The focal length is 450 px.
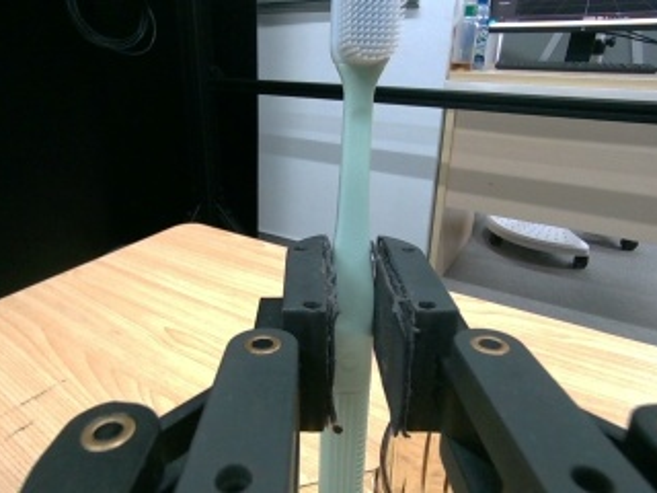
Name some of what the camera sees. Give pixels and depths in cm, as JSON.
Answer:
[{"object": "mint-green toothbrush", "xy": [354, 237], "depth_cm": 10.1}]

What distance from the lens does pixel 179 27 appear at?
137.0 cm

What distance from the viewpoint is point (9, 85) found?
113.7cm

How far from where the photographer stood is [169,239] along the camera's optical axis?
1.714 feet

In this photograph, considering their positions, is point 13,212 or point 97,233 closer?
point 13,212

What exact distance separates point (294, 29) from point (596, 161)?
1.046m

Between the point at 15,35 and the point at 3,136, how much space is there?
262 mm

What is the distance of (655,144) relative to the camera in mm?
1189

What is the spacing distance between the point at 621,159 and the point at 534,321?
3.631 ft

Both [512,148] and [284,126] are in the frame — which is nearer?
[512,148]

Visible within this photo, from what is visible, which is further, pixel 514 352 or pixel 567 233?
pixel 567 233

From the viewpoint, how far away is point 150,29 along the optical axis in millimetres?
1424

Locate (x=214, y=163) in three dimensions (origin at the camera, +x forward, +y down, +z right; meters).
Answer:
(1.518, -0.286, -0.392)

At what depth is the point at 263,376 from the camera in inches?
2.54

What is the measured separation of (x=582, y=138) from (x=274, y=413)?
4.732ft

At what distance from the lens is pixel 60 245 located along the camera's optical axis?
1369 mm

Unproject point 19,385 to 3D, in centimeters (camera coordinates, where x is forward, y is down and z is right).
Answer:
(29.0, 9.3, -20.8)

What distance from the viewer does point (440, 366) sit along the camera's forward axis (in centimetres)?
7.9
